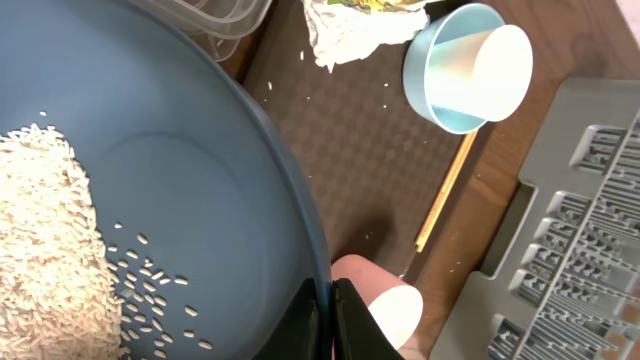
3D dist the spot at 575,320 to the spot at 369,292 (meters) = 0.591
real distance the spot at 454,329 to the spot at 206,44 (meters) = 0.501
which nearer the spot at 206,44 vs the spot at 369,292 = spot at 206,44
the spot at 575,320 depth value (meters) = 0.631
larger camera distance the spot at 555,266 or the spot at 454,329 = spot at 454,329
measured distance the spot at 351,177 to the spot at 339,293 (meters) = 0.262
the spot at 351,177 distance to camera (meters) = 0.338
